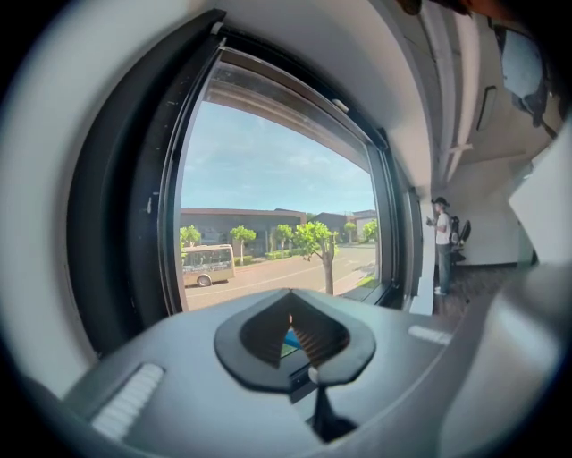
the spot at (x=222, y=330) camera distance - 0.052 metres
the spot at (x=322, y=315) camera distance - 0.069 metres
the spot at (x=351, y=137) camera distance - 0.536 metres
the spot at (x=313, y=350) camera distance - 0.077 metres
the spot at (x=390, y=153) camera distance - 0.541 metres
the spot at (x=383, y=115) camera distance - 0.461 metres
